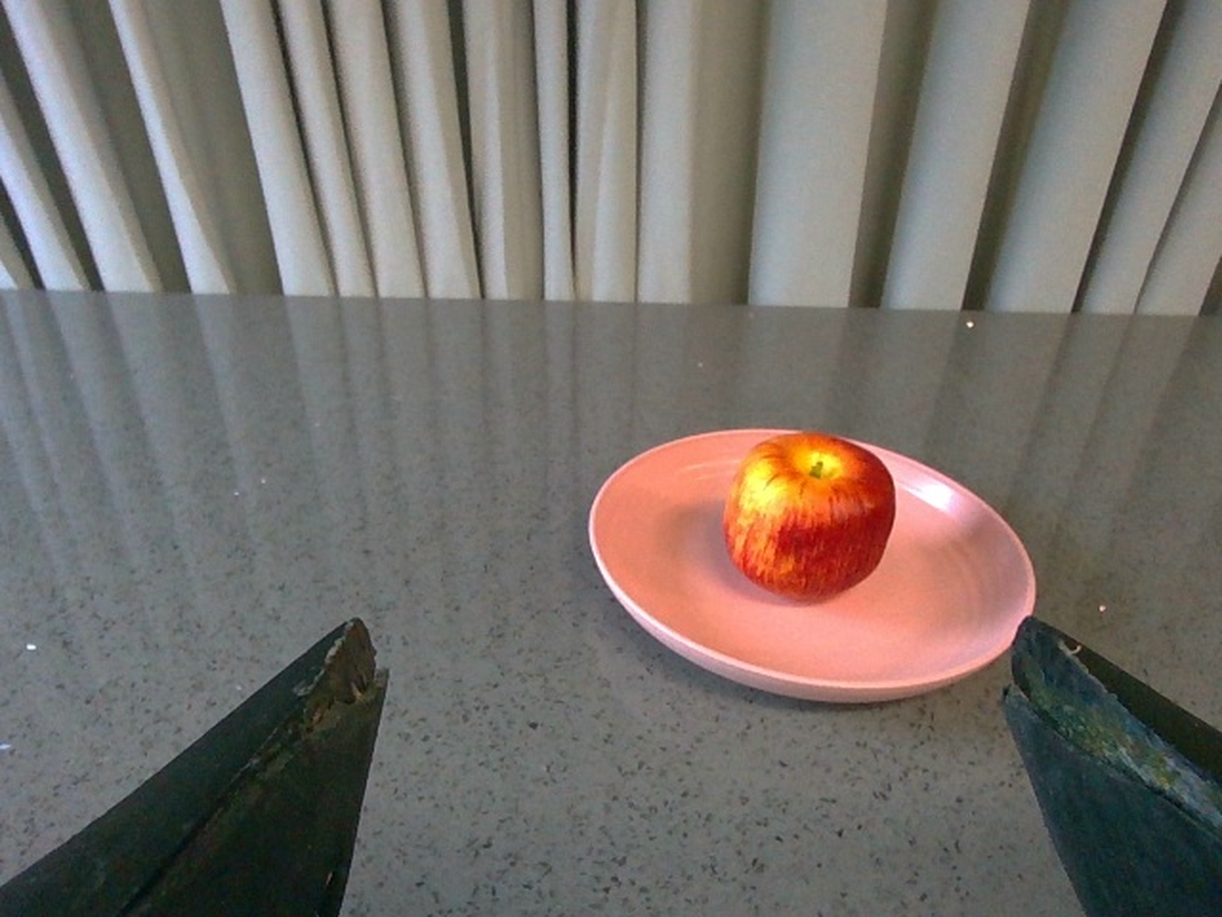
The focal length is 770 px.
- How much distance separates the camera from the plate at (x=650, y=547)?
a) 8 inches
b) 15 inches
- b
- how far the apple at (x=810, y=516) from the plate at (x=650, y=547)
a) 2 inches
b) 1 inch
c) 8 inches
d) 4 inches
- d
- I want to know how far the apple at (x=810, y=516) is from the camera.
a) 21 inches
b) 7 inches
c) 12 inches
d) 4 inches
- c
- I'm curious how wide the apple at (x=810, y=516) is. Measure in inches. A rough figure will do.
- 3 inches
